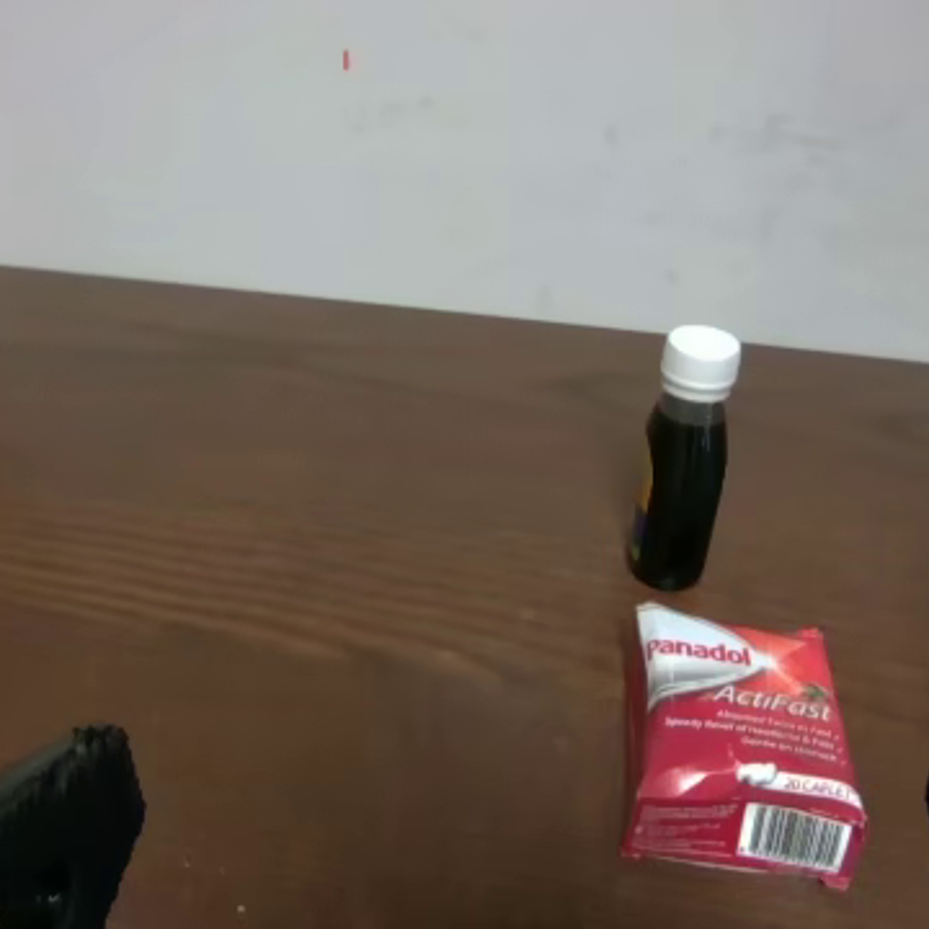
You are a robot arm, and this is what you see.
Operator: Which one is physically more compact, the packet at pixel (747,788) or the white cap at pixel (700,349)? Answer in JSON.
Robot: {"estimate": "white cap"}
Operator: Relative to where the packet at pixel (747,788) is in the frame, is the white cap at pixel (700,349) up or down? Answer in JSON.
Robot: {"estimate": "up"}
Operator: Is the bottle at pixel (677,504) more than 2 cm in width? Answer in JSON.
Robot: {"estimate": true}
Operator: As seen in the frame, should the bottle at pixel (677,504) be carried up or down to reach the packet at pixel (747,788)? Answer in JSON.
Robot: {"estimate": "down"}
